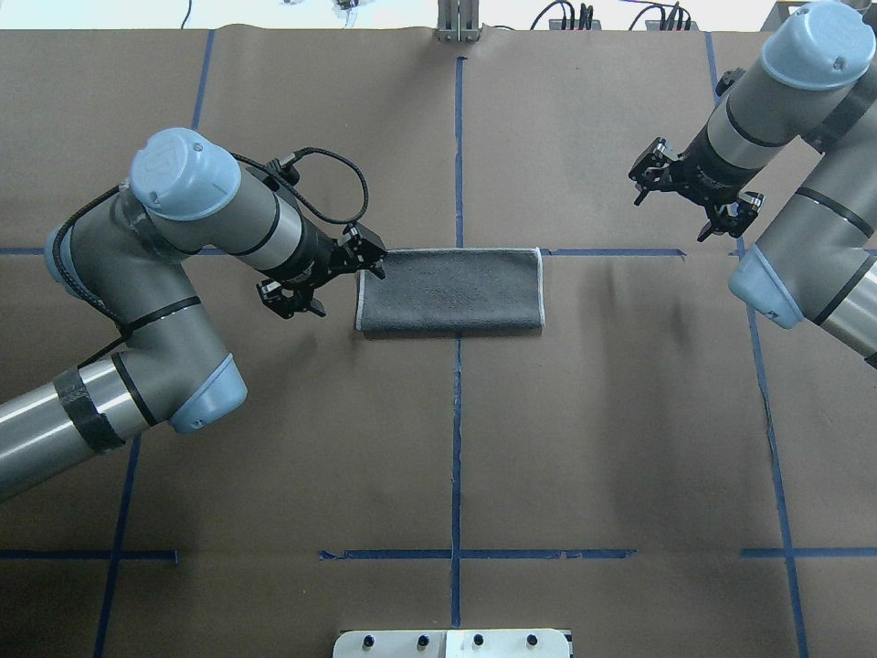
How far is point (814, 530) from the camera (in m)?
0.766
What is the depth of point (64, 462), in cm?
54.4
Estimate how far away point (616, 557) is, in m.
0.758
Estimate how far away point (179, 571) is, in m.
0.741
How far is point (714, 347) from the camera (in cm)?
85.3
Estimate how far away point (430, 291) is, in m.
0.866
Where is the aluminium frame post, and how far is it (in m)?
(458, 20), 0.990 m
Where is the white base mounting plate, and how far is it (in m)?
(399, 642), 0.706 m
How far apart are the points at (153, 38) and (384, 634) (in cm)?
96.0
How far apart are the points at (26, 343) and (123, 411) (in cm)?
41.3
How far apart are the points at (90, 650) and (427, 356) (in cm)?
50.5
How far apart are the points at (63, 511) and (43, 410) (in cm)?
31.1
